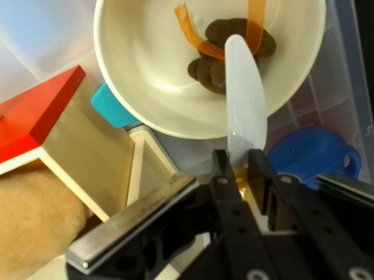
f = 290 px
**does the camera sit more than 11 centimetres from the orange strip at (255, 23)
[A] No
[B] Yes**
[B] Yes

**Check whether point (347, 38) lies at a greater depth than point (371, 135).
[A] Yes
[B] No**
[B] No

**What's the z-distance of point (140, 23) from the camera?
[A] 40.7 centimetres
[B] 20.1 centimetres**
[B] 20.1 centimetres

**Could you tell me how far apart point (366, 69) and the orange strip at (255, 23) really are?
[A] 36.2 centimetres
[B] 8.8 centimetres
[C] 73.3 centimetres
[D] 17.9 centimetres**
[D] 17.9 centimetres

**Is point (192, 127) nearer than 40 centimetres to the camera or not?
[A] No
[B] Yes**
[B] Yes

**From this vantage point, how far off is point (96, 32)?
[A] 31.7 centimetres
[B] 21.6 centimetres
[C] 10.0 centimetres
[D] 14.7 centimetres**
[D] 14.7 centimetres

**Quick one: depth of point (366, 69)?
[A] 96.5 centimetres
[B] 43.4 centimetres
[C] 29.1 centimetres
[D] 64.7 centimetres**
[C] 29.1 centimetres

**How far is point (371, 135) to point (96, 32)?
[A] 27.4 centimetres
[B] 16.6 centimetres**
[A] 27.4 centimetres

